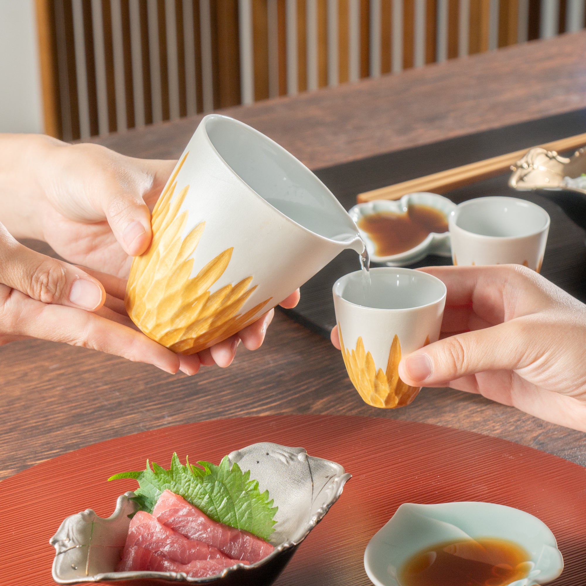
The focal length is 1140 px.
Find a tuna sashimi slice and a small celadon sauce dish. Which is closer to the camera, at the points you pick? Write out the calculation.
Tuna sashimi slice: at (168, 565), depth ≈ 43.9 cm
Small celadon sauce dish: at (404, 228), depth ≈ 73.5 cm
Comparison: 43.9 < 73.5
Answer: tuna sashimi slice
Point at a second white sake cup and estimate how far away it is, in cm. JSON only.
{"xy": [386, 328], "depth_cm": 50.9}
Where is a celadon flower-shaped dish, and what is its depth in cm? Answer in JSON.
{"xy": [402, 208], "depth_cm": 75.4}
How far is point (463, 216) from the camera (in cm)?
68.3
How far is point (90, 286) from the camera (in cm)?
55.6
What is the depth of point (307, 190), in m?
0.523
